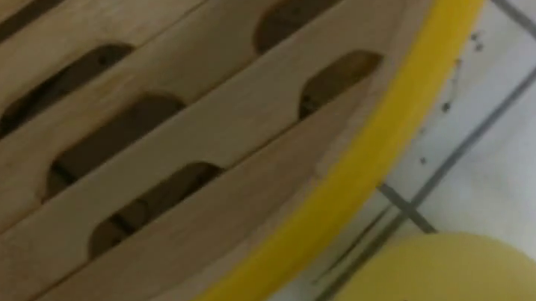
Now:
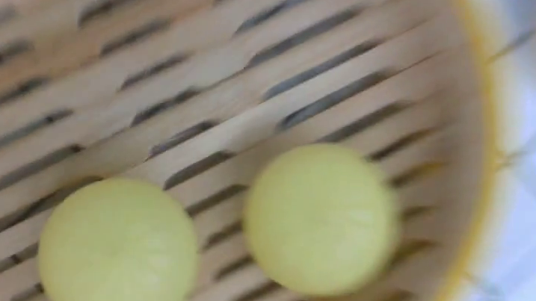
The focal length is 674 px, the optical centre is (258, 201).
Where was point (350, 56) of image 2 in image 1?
out of view
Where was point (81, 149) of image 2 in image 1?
out of view
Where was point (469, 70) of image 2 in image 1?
out of view
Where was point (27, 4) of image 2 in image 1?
out of view
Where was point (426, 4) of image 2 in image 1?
out of view
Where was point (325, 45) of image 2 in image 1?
out of view
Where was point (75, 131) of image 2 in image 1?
out of view
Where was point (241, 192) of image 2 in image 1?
out of view
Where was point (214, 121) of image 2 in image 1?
out of view
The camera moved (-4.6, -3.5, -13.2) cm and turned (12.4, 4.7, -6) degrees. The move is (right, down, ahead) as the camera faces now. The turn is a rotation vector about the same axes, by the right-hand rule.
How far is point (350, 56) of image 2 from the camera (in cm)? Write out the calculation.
Match in image 1: out of view, so can't triangulate
Estimated depth ≈ 26.3 cm
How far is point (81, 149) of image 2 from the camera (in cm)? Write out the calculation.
Match in image 1: out of view, so can't triangulate
Estimated depth ≈ 25.3 cm
